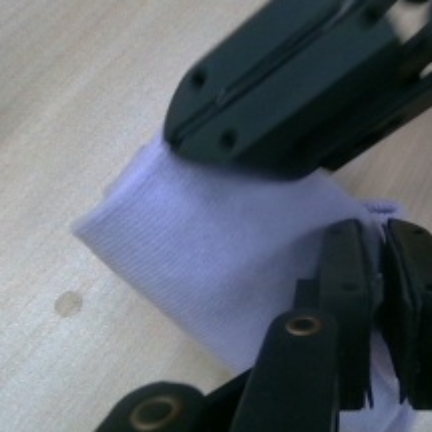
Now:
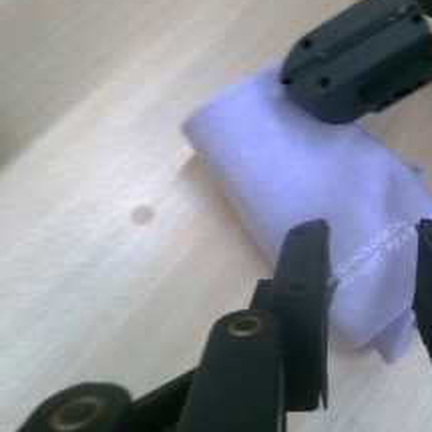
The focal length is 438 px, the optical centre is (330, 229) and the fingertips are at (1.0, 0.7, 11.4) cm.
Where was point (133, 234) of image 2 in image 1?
[58, 329]
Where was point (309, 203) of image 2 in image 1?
[260, 285]
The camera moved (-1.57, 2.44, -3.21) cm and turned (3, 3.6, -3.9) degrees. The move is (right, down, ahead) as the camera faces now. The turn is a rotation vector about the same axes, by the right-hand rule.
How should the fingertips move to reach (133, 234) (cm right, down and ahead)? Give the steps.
Match in image 1: (58, 329)
Lens distortion: small
Without the rotation = (58, 329) rotated by (-3, -3.6, 3.9) degrees = (7, 337)
Shift in x = 7 - 133 = -126 px
Pixels from centre = 7 - 330 = -323 px
Depth = (focal length × move right - pixels from centre × move ahead) / shift = (438 × (-1.57) - (-323) × (-3.21)) / (-126) = (-687.66 - 1036.83) / (-126) = -1724.49 / (-126) = 13.7 cm
Right of the camera = (x - centre x) × depth / focal length = (133 - 330) × 13.7 / 438 = -6.2 cm
Down from the camera = (y - centre y) × depth / focal length = (234 - 229) × 13.7 / 438 = 0.2 cm
Offset = (right, down, depth) - fingertips = (-6.2, 0.2, 13.7) - (1.0, 0.7, 11.4) = (-7.2, -0.5, 2.3) cm
Would closing now pinch that exact spot? no
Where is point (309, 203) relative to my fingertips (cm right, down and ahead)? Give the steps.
Match in image 1: (260, 285)
Lens distortion: small
Without the rotation = (260, 285) rotated by (-3, -3.6, 3.9) degrees = (226, 303)
Shift in y = 303 - 203 = 100 px
Pixels from centre = 303 - 229 = 74 px
Depth = (focal length × move down - pixels from centre × move ahead) / shift = (438 × 2.44 - 74 × (-3.21)) / 100 = (1068.72 - (-237.54)) / 100 = 1306.26 / 100 = 13.1 cm
Right of the camera = (x - centre x) × depth / focal length = (309 - 330) × 13.1 / 438 = -0.6 cm
Down from the camera = (y - centre y) × depth / focal length = (203 - 229) × 13.1 / 438 = -0.8 cm
Offset = (right, down, depth) - fingertips = (-0.6, -0.8, 13.1) - (1.0, 0.7, 11.4) = (-1.6, -1.5, 1.7) cm
Would closing now pinch that exact spot? no
